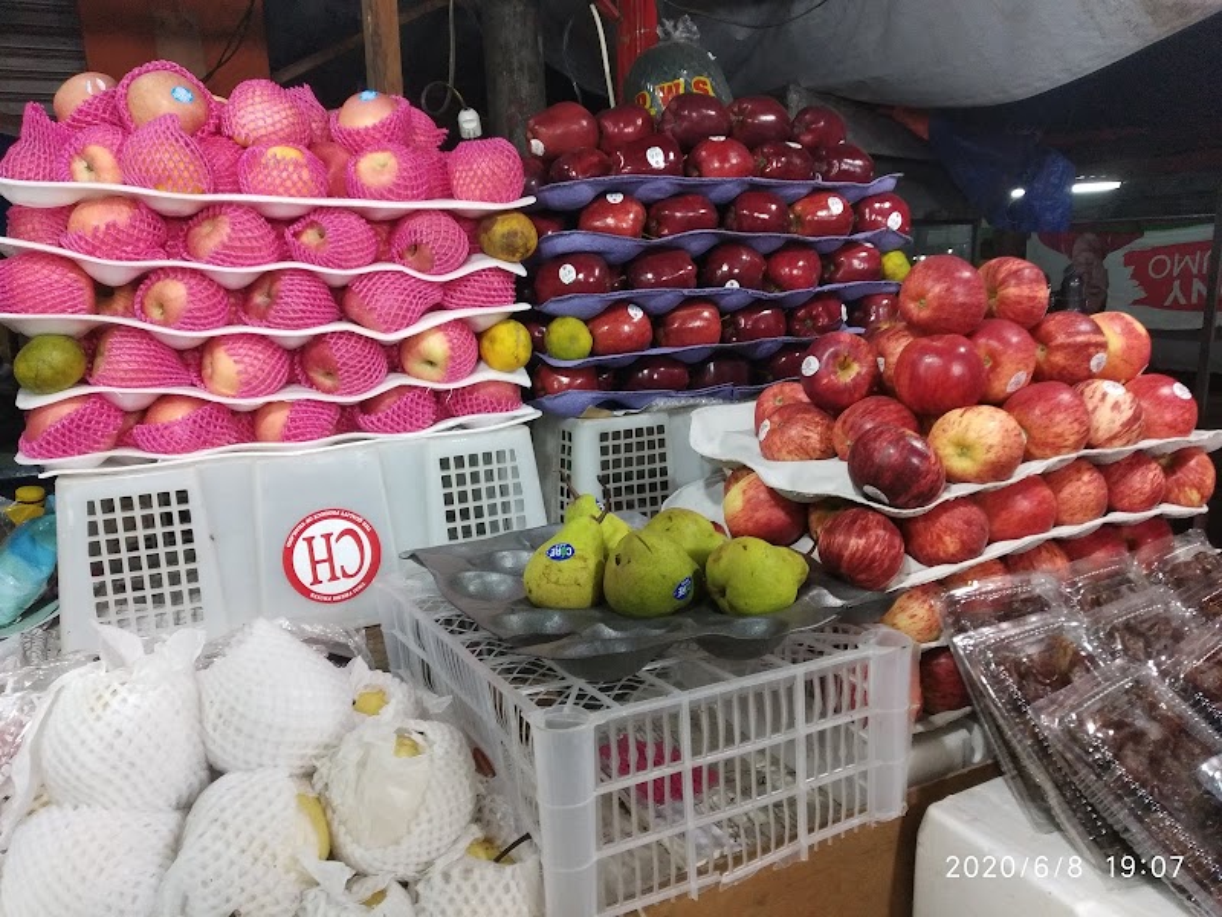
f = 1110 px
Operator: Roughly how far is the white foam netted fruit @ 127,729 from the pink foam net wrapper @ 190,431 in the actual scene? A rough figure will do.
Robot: Roughly 28 cm in a straight line.
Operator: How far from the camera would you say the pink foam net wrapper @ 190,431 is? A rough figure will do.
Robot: Approximately 87 cm.
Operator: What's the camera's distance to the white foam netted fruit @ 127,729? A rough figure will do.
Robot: 66 cm or so.
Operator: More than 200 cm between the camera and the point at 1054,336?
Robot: No.
